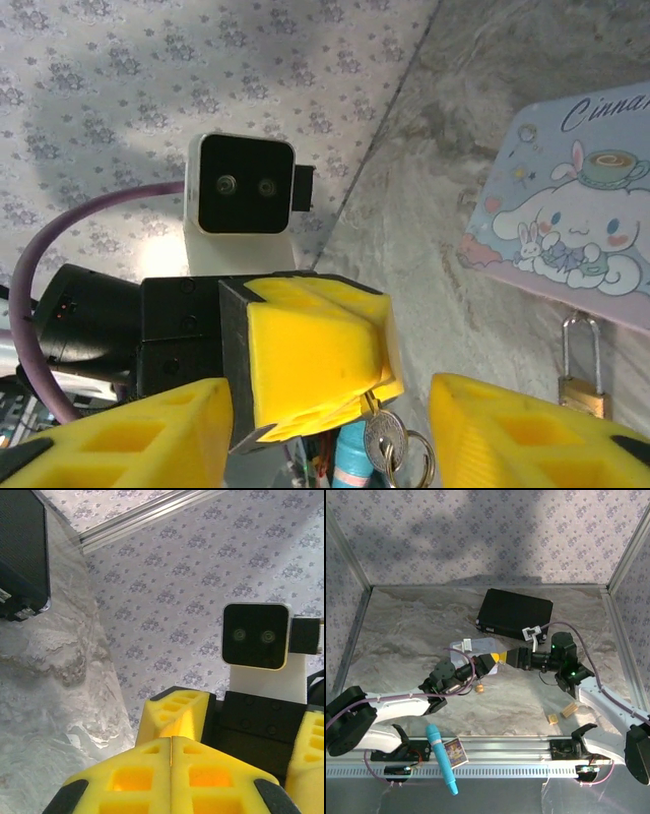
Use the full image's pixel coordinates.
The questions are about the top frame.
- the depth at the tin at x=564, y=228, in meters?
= 0.229
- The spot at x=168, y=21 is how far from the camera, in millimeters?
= 614
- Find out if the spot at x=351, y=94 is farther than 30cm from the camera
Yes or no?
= Yes.
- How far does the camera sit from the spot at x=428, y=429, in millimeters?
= 365
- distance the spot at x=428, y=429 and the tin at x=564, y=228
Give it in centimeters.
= 23.0
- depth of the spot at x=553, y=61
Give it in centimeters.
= 38.9
